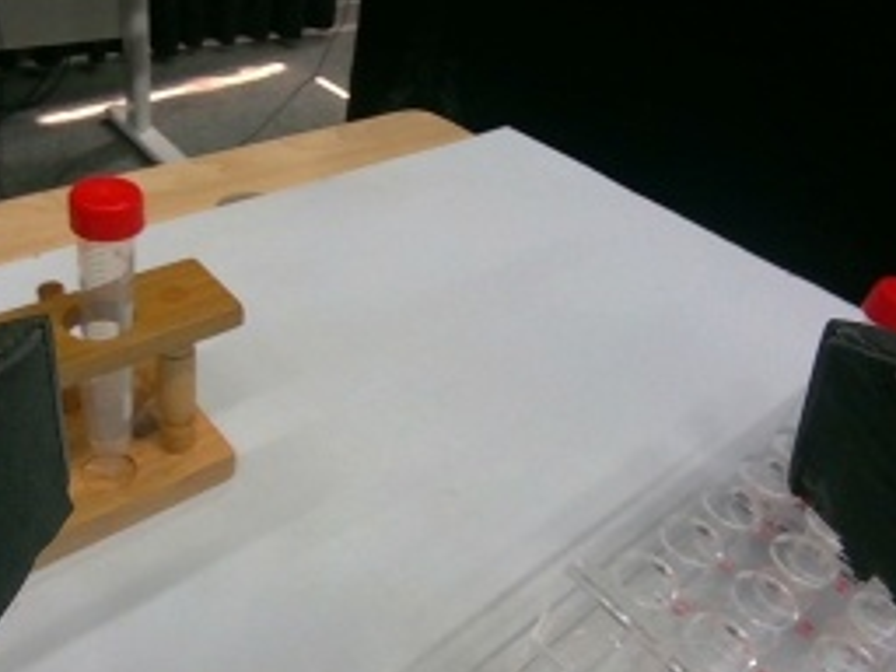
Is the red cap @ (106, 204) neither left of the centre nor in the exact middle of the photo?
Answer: no
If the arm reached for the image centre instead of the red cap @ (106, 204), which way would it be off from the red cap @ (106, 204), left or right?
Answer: right
